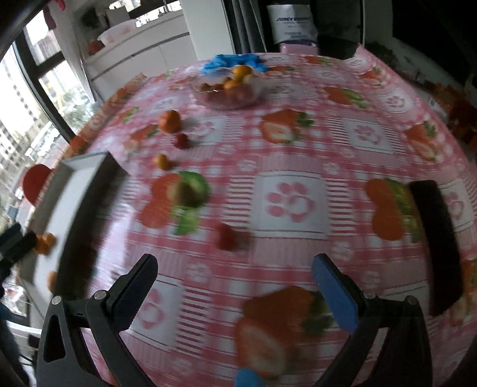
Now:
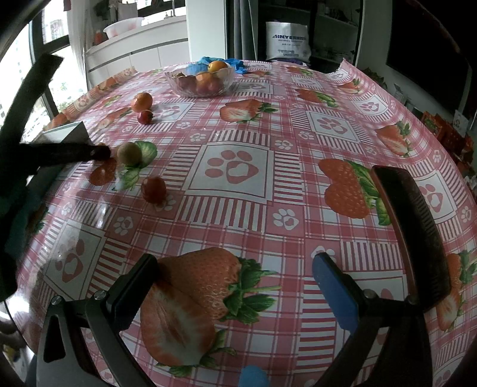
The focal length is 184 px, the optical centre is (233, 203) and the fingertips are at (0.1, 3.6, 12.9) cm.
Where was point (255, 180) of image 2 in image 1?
[315, 216]
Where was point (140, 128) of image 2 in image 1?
[177, 154]
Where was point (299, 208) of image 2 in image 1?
[352, 239]
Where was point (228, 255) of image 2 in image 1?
[303, 291]
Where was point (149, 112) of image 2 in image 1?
[184, 135]
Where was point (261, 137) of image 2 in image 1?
[309, 162]
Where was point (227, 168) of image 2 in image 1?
[287, 205]
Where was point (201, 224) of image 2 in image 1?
[276, 266]
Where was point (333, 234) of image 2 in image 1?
[378, 258]
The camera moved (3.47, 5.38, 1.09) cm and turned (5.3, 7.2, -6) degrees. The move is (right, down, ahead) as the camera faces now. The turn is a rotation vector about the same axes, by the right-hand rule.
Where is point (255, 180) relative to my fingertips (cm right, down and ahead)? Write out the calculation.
Match in image 1: (315, 216)
Lens distortion: small
With the camera's turn undone = (315, 216) rotated by (-5.3, -7.2, 6) degrees = (287, 239)
Shift in y = 239 − 180 = 59 px
Pixels from centre = 239 − 203 = 36 px
Depth = (focal length × move down − pixels from centre × move ahead) ÷ shift = (184 × 5.38 − 36 × 1.09) ÷ 59 = (989.92 − 39.24) ÷ 59 = 950.68 ÷ 59 = 16.1 cm
Right of the camera = (x − centre x) × depth ÷ focal length = (255 − 233) × 16.1 ÷ 184 = 1.9 cm
Down from the camera = (y − centre y) × depth ÷ focal length = (180 − 203) × 16.1 ÷ 184 = -2.0 cm
Offset = (right, down, depth) − fingertips = (1.9, -2.0, 16.1) − (0.1, 3.6, 12.9) = (1.8, -5.6, 3.2) cm
Between the fingers? no
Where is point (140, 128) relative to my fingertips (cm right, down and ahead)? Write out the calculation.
Match in image 1: (177, 154)
Lens distortion: too large to triangulate
Depth ≈ 22.8 cm
Right of the camera ≈ -13.7 cm
Down from the camera ≈ -11.0 cm
Offset = (right, down, depth) − fingertips = (-13.7, -11.0, 22.8) − (0.1, 3.6, 12.9) = (-13.8, -14.6, 9.9) cm
Between the fingers? no
